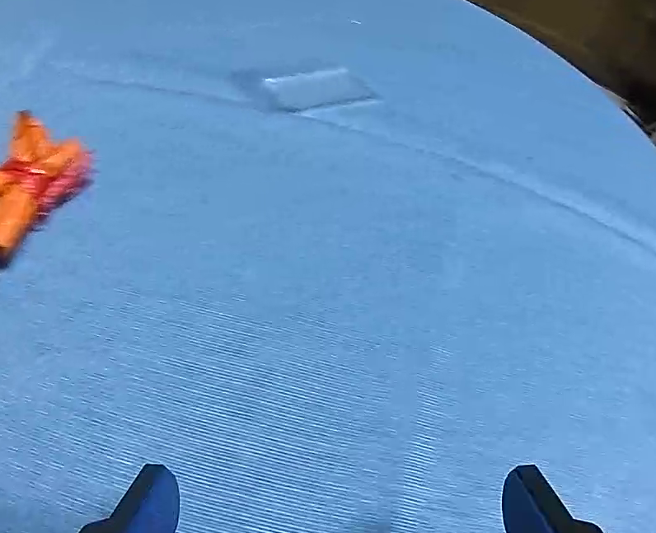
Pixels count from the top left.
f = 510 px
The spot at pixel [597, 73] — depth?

about 229 cm

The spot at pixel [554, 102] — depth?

about 41 cm

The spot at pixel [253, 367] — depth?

about 18 cm

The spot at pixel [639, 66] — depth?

about 215 cm

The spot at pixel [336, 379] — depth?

about 19 cm

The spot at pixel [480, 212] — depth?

about 27 cm

